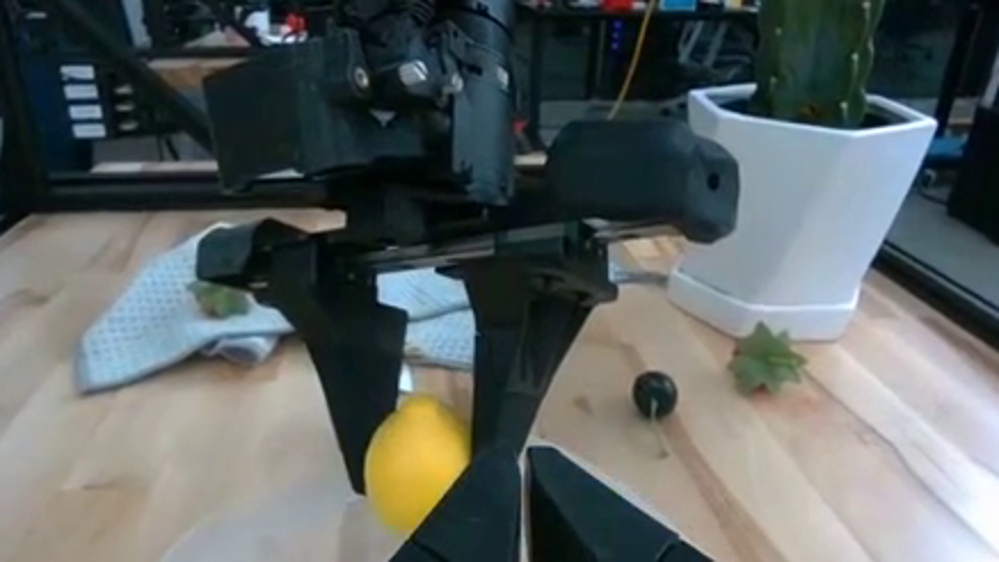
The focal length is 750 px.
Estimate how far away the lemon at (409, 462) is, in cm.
22.6
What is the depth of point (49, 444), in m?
0.375
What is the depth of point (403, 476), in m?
0.218
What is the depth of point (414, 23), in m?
0.210
